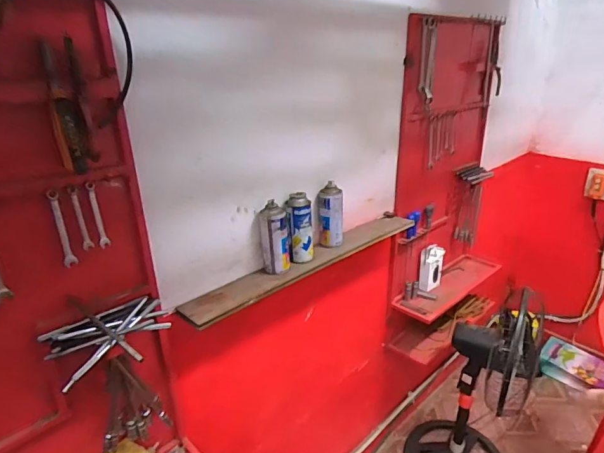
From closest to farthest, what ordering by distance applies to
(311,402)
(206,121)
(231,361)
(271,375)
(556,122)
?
(206,121)
(231,361)
(271,375)
(311,402)
(556,122)

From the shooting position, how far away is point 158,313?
0.808 metres

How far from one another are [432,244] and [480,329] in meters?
0.373

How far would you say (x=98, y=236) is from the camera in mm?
715

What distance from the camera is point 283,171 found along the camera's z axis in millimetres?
1129

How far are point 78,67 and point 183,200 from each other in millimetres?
319

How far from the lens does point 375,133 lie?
4.166ft

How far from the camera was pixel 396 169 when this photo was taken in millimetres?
1352

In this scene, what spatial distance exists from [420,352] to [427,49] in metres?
1.017

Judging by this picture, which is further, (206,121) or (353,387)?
(353,387)

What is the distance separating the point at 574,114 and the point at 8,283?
2165 mm

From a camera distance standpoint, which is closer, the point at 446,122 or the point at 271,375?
the point at 271,375

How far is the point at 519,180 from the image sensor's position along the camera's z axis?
6.974ft

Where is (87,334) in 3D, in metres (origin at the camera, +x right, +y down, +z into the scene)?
(-0.358, 0.180, 0.701)

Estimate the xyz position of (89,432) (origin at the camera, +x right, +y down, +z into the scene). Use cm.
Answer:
(-41.2, 39.8, 81.3)

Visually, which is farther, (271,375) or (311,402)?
(311,402)

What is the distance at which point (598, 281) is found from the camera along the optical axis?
77.25 inches

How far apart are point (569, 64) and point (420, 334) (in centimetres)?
133.0

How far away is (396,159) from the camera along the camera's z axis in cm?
134.1

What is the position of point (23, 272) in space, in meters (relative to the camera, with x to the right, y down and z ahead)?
(-0.443, 0.073, 0.667)

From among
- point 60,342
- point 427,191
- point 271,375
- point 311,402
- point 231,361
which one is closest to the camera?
point 60,342

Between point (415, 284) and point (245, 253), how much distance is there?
2.631ft

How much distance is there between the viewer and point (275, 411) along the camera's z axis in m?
1.237
